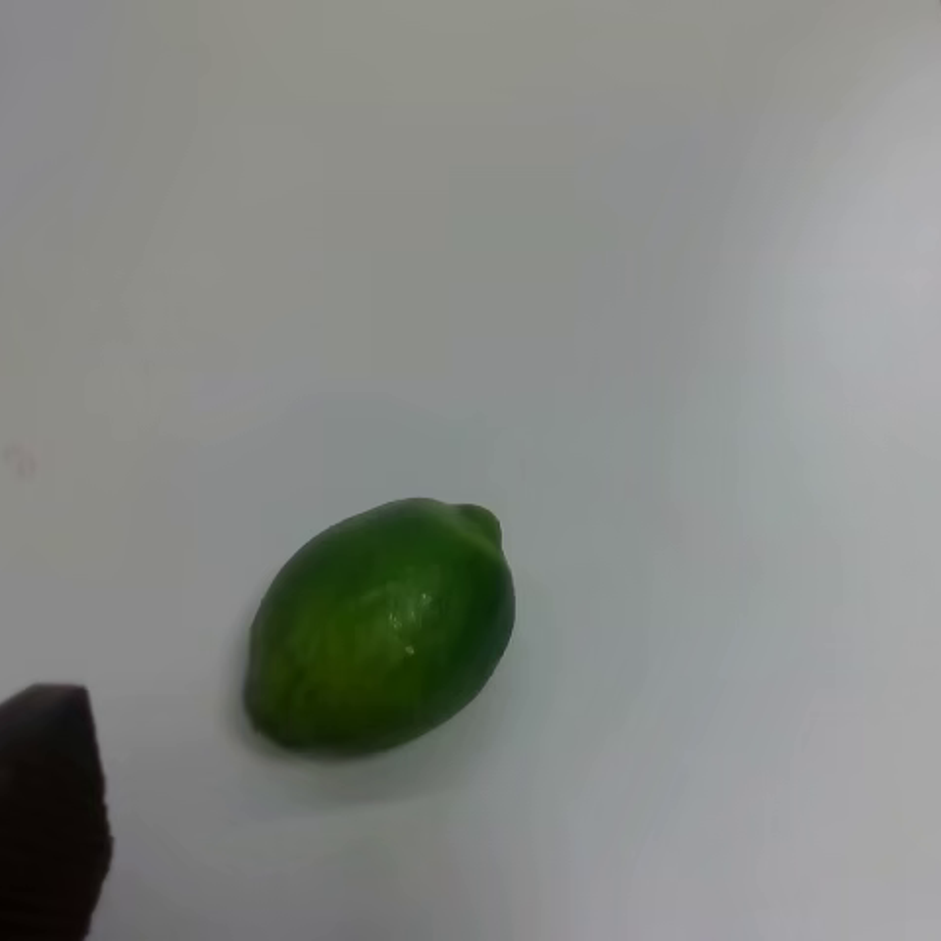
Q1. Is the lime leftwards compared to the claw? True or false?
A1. true

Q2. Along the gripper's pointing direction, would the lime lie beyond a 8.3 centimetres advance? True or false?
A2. true

